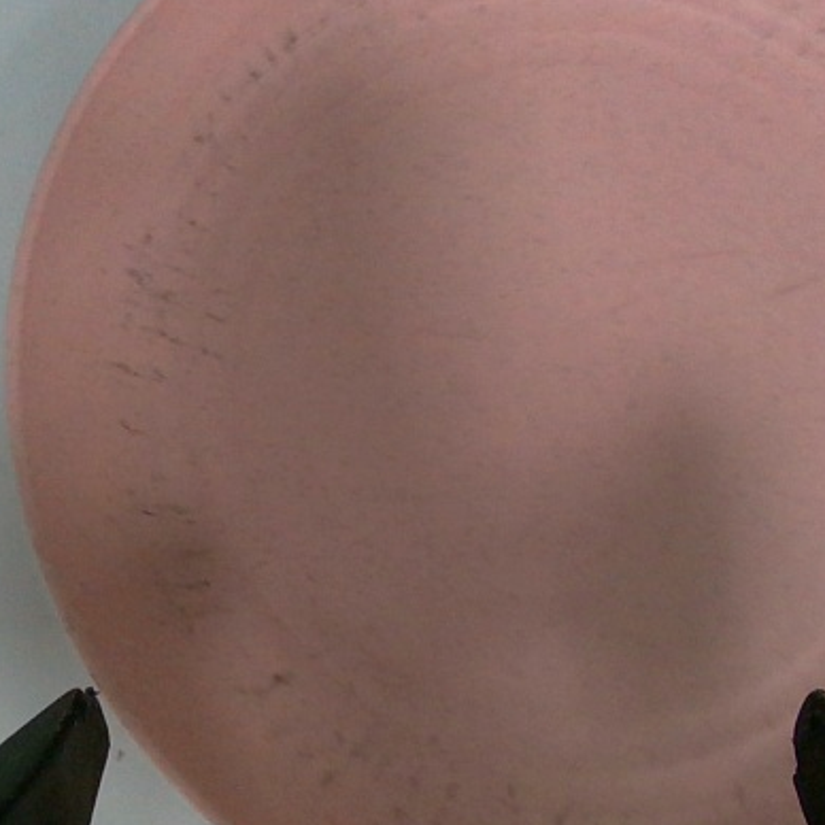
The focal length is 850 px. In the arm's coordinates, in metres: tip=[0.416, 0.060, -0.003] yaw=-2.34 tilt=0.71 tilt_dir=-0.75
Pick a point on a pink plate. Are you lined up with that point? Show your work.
Pink plate: at (526, 424)
Where the gripper would land if lowered vertically: (399, 690)
Error right in the picture ≈ 0.025 m
Error up in the picture ≈ 0.055 m
Picture right, in the arm's axes = (cos(yaw), sin(yaw)) = (cos(-2.34), sin(-2.34)) = (-0.696, -0.718)
Picture up, in the arm's axes = (-sin(yaw), cos(yaw)) = (0.718, -0.696)
Move = error right · picture right + error up · picture up = 0.025 · (-0.696, -0.718) + 0.055 · (0.718, -0.696) = (0.022, -0.056) m
New position = tip + move = (0.416, 0.060) + (0.022, -0.056) = (0.438, 0.004) m
Distance to move = √(0.022² + (-0.056)²) = 0.060 m
Lined up (within 0.02 m)? 0.060 ≥ 0.02, so no
